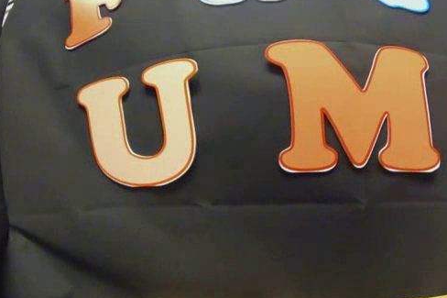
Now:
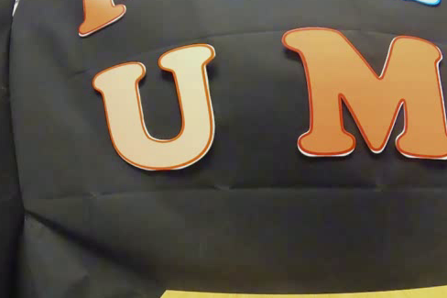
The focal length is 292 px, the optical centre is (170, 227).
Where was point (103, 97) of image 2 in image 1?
[87, 112]
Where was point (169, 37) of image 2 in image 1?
[154, 50]
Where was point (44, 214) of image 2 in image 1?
[29, 228]
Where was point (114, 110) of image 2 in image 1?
[97, 125]
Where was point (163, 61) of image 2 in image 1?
[146, 76]
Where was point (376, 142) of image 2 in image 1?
[358, 157]
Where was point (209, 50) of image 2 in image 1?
[191, 65]
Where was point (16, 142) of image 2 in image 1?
[1, 156]
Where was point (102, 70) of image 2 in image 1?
[86, 84]
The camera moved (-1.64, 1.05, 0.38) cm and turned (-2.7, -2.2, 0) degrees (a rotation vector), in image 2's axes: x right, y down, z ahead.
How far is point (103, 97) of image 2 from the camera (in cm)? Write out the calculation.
Same point in image 1: (87, 112)
Lens distortion: too large to triangulate
Depth ≈ 72.1 cm
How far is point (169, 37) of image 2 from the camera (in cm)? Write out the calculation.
Same point in image 1: (154, 50)
Lens distortion: too large to triangulate
Depth ≈ 59.3 cm
